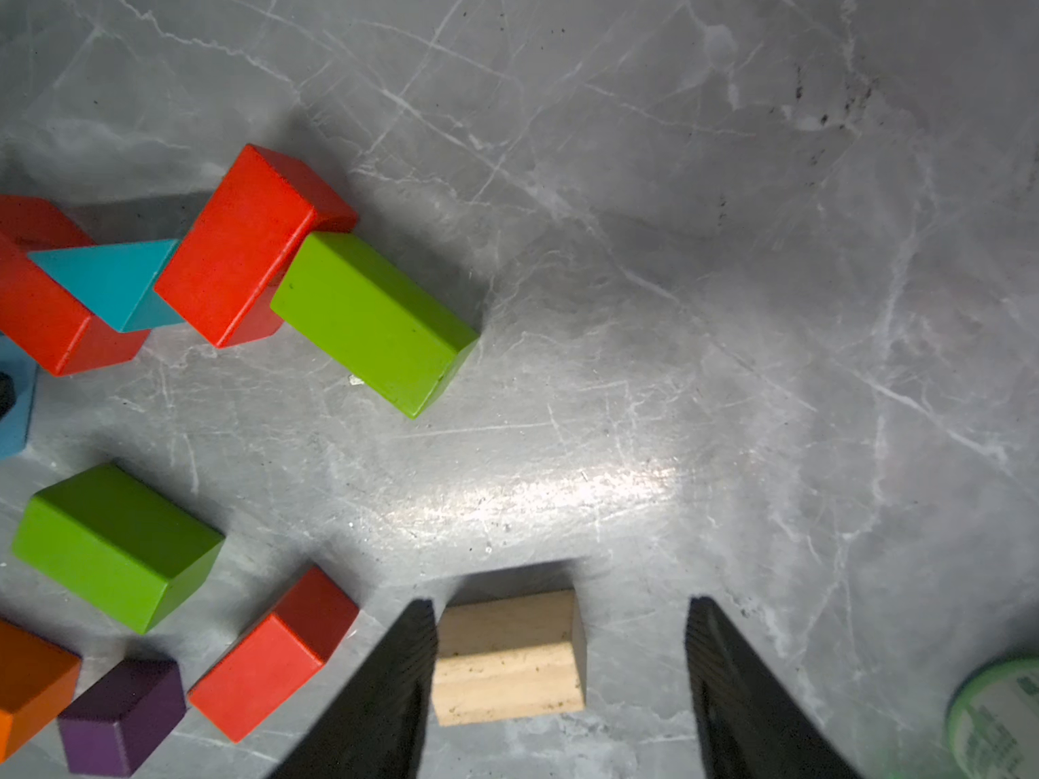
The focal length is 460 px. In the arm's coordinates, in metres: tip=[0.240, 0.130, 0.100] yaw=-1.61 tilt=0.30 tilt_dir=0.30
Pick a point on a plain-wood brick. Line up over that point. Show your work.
Plain-wood brick: at (507, 656)
Where the gripper would land: (565, 456)
Gap right in the picture: about -0.019 m
Gap up in the picture: about -0.066 m
Picture right, in the arm's axes = (cos(yaw), sin(yaw)) = (cos(-1.61), sin(-1.61)) = (-0.039, -0.999)
Picture up, in the arm's axes = (-sin(yaw), cos(yaw)) = (0.999, -0.039)
Move = gap right * picture right + gap up * picture up = -0.019 * (-0.039, -0.999) + (-0.066) * (0.999, -0.039) = (-0.065, 0.022) m
Target = tip + move = (0.240, 0.130) + (-0.065, 0.022) = (0.175, 0.152) m
Distance to move = sqrt((-0.065)^2 + 0.022^2) = 0.069 m
Lined up to begin with (within 0.02 m)? 0.069 >= 0.02, so no
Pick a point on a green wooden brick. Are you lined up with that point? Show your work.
Green wooden brick: at (372, 319)
Where the gripper would land: (565, 456)
Gap right in the picture: about -0.063 m
Gap up in the picture: about 0.055 m
Picture right, in the arm's axes = (cos(yaw), sin(yaw)) = (cos(-1.61), sin(-1.61)) = (-0.039, -0.999)
Picture up, in the arm's axes = (-sin(yaw), cos(yaw)) = (0.999, -0.039)
Move = gap right * picture right + gap up * picture up = -0.063 * (-0.039, -0.999) + 0.055 * (0.999, -0.039) = (0.057, 0.061) m
Target = tip + move = (0.240, 0.130) + (0.057, 0.061) = (0.297, 0.191) m
Distance to move = sqrt(0.057^2 + 0.061^2) = 0.083 m
Lined up (within 0.02 m)? 0.083 >= 0.02, so no
